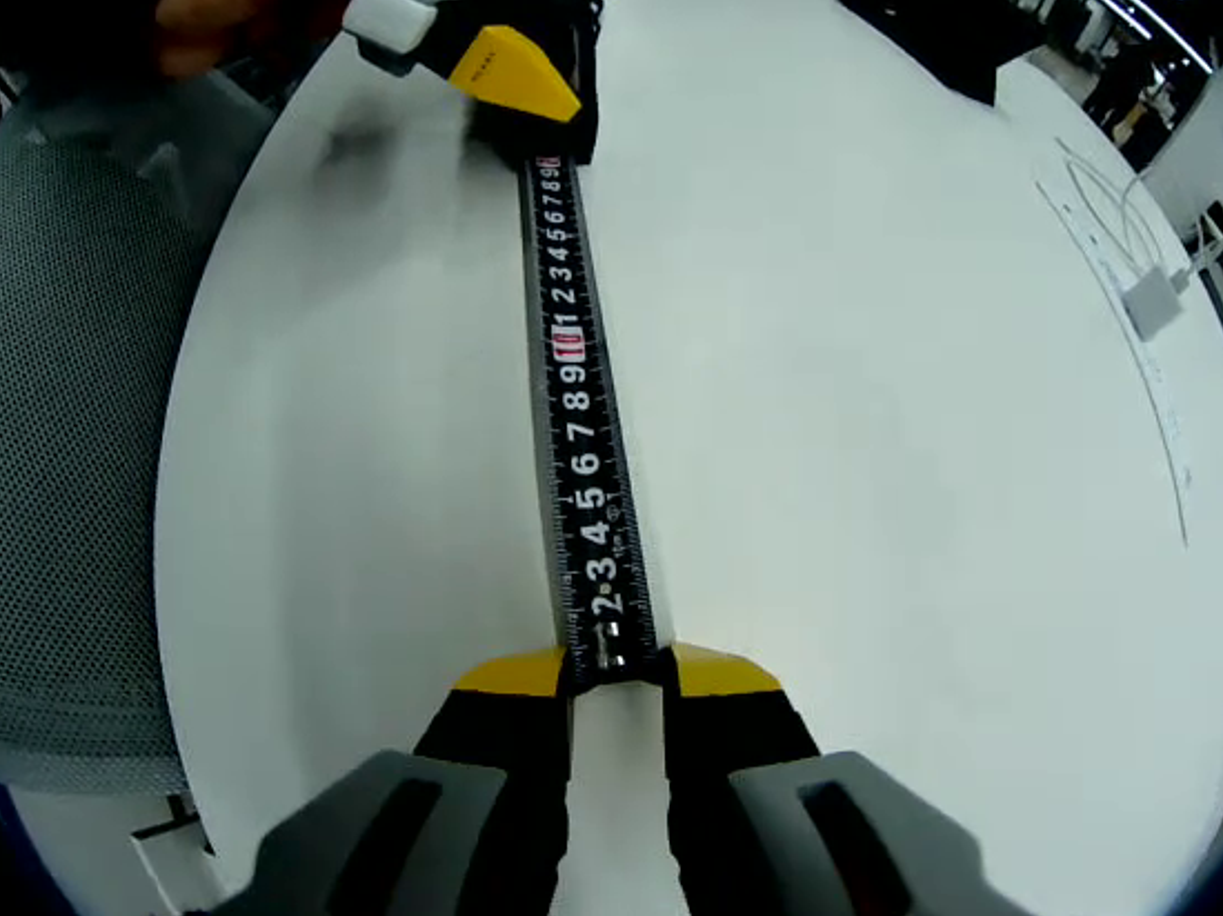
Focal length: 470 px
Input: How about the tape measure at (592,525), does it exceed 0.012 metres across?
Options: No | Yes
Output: Yes
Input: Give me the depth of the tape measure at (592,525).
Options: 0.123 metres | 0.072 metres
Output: 0.123 metres
